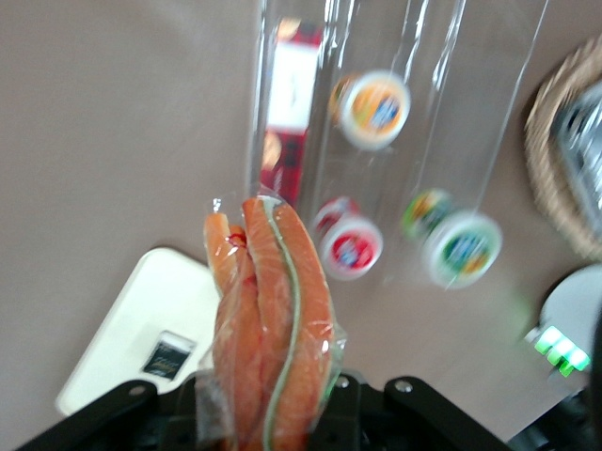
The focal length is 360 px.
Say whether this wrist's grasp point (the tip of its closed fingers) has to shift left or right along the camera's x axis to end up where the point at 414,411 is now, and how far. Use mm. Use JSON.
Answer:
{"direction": "right", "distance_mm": 38}

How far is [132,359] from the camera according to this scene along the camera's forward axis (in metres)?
0.59

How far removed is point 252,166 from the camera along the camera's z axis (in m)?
0.48

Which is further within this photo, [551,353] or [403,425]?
[551,353]

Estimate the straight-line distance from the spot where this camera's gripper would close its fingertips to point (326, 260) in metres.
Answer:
0.20

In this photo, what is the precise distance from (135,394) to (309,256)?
76 mm

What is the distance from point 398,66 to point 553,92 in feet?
0.62

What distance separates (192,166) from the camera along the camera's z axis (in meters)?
0.47

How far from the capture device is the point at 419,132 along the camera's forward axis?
0.48 meters

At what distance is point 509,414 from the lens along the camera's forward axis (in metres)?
0.73

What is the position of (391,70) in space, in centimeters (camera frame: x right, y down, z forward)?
(10.7, -19.3, 44.7)

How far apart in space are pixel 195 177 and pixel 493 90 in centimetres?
40.7

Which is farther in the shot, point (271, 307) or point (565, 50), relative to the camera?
point (565, 50)

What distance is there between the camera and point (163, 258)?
0.52 meters

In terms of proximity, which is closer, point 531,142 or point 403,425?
point 403,425

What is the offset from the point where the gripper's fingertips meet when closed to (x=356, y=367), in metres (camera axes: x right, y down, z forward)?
(0.100, 0.199, 0.486)

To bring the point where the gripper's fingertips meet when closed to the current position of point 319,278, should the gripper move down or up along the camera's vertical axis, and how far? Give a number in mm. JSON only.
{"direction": "up", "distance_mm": 33}

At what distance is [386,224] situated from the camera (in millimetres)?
531

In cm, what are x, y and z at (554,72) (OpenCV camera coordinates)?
(31.8, -19.6, 45.8)

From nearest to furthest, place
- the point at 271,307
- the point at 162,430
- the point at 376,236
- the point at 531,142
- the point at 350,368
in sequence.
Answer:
the point at 162,430 → the point at 271,307 → the point at 376,236 → the point at 531,142 → the point at 350,368

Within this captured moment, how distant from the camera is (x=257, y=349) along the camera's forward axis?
11.5 centimetres

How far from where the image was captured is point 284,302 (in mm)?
127

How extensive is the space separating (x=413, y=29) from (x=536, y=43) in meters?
0.16

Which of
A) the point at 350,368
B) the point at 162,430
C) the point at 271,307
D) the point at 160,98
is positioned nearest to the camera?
the point at 162,430

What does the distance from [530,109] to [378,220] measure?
25.1 cm

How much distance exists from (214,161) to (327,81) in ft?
0.58

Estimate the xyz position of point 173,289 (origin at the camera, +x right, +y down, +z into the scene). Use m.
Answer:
(-0.197, 0.096, 0.542)
